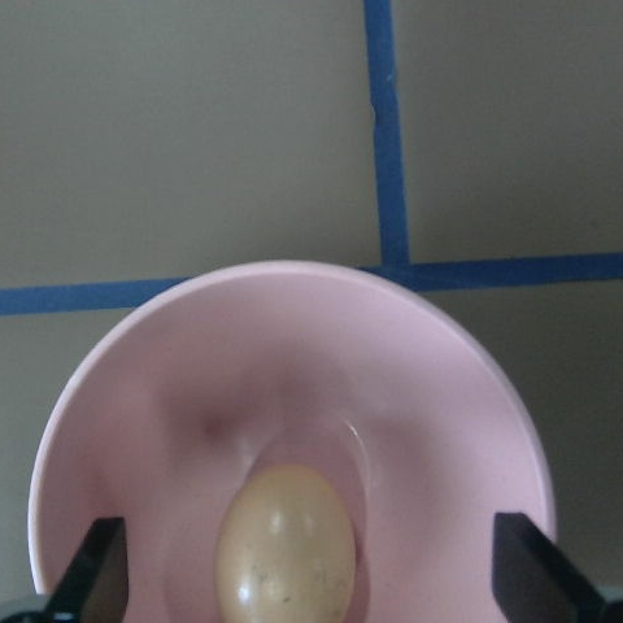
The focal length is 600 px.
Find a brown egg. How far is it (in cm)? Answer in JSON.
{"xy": [284, 557], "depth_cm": 17.6}
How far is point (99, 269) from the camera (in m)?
0.216
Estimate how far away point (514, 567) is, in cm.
13.2
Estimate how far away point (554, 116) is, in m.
0.210
